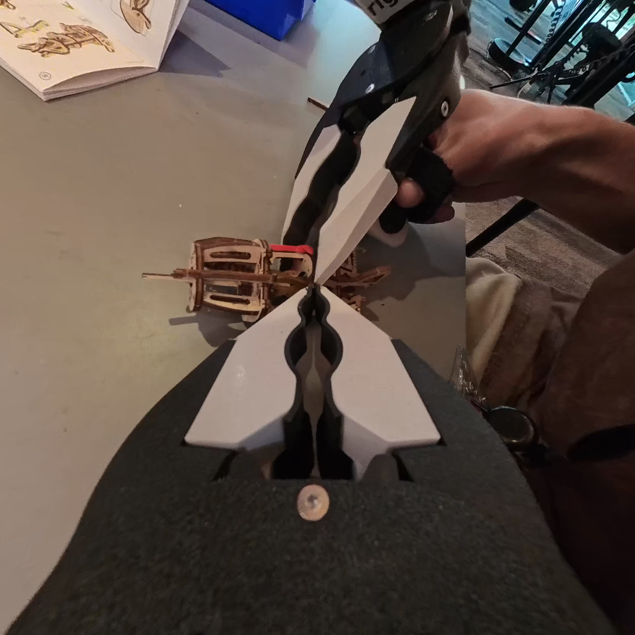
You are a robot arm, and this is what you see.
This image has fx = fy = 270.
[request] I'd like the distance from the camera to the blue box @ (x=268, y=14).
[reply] 279 mm
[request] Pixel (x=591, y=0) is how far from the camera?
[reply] 2168 mm
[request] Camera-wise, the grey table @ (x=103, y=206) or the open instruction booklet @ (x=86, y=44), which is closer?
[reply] the grey table
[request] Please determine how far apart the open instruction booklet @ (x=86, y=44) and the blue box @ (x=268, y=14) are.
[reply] 185 mm
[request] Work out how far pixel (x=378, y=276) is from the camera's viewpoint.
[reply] 182 mm
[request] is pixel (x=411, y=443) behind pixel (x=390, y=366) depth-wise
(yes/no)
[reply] no
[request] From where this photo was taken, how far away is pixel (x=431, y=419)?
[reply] 69 mm
